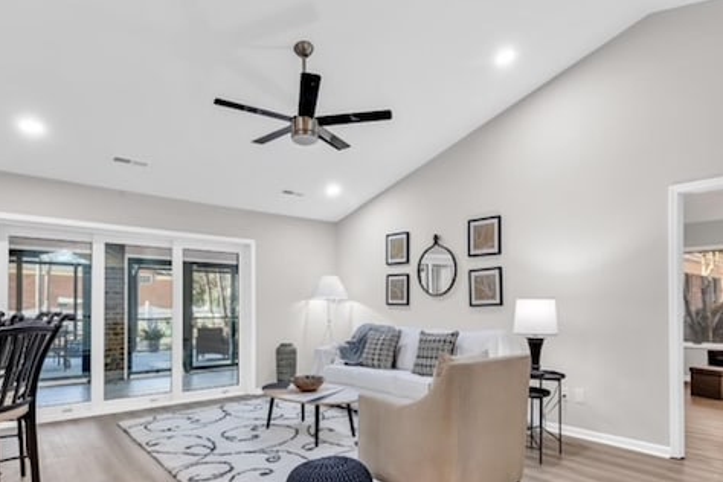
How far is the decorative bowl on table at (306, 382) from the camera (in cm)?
411.7
